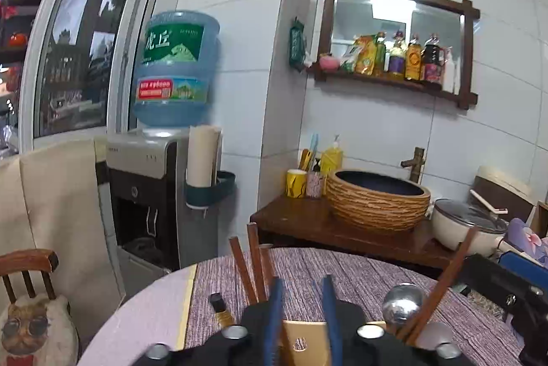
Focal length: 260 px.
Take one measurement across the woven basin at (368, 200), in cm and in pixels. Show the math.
True span ≈ 34.1 cm
Edge pixels: (326, 193), (426, 210)
Span in pixels = √((426 − 326)² + (210 − 193)²) = 101 px
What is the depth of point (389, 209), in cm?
74.0
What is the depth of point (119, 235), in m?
0.779
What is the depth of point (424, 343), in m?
0.377
